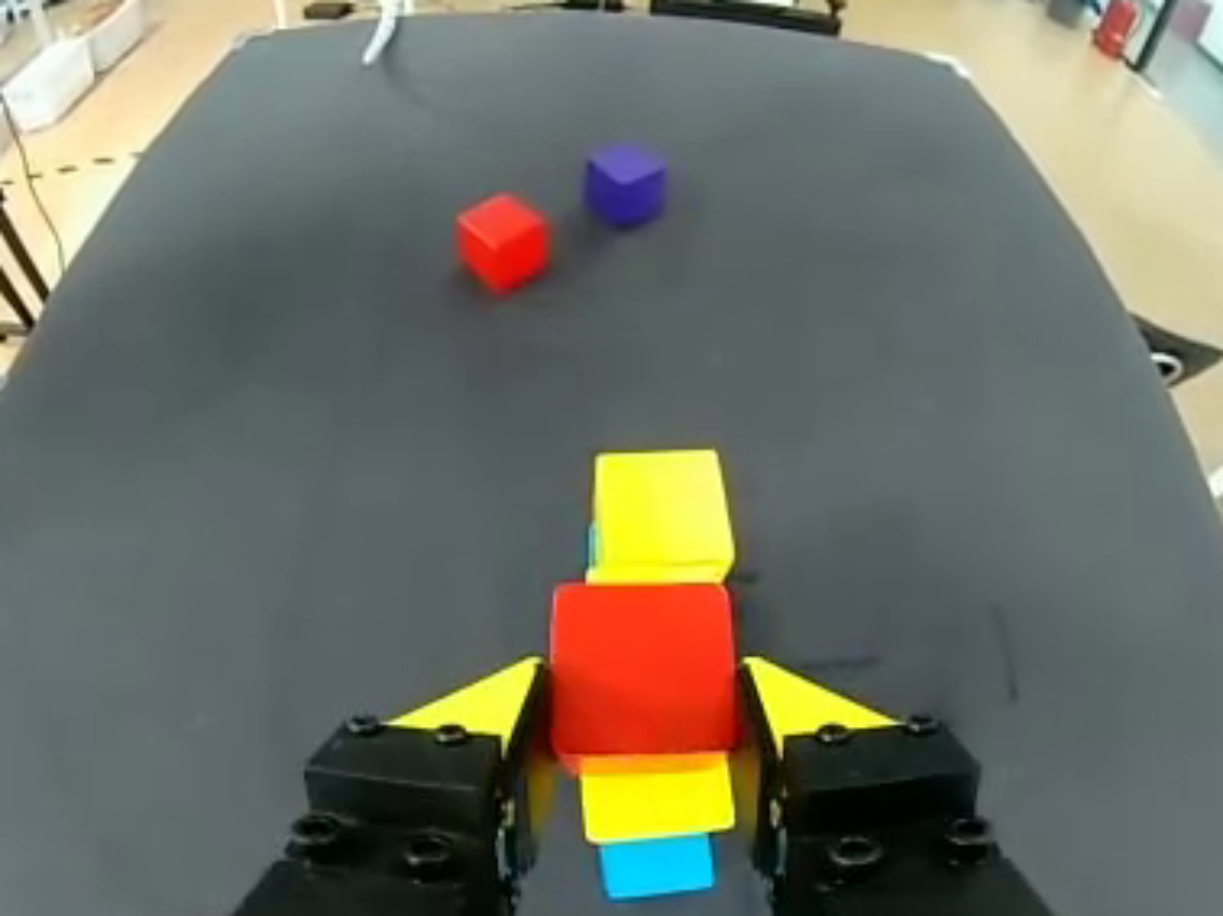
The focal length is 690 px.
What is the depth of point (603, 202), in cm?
34.3
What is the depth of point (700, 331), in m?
0.308
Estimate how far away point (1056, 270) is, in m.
0.372
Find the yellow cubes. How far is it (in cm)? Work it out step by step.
Location: (661, 516)
Opposite edges: (593, 516), (729, 516)
Span in the image = 729 - 593 = 136 px
True span: about 3.2 cm
Depth = focal length * true span / span in the image = 690 * 3.2 / 136 = 16.2 cm
